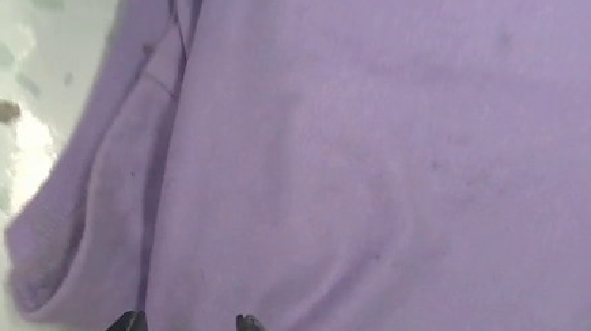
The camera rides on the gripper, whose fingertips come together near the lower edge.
1. How far forward along the approach axis does the purple cloth at (x=375, y=159) sit relative to the gripper's fingertips?
(A) 0.079 m
(B) 0.168 m
(A) 0.079 m
2. Sideways move to line up with the purple cloth at (x=375, y=159), please.
(A) left: 0.069 m
(B) right: 0.069 m
(B) right: 0.069 m
